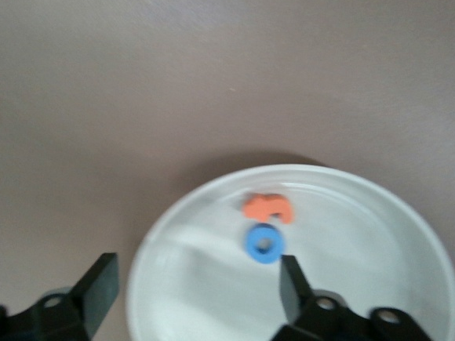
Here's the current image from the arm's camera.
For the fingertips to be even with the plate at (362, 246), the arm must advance 0.029m.
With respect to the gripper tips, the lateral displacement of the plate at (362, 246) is 0.101m right.
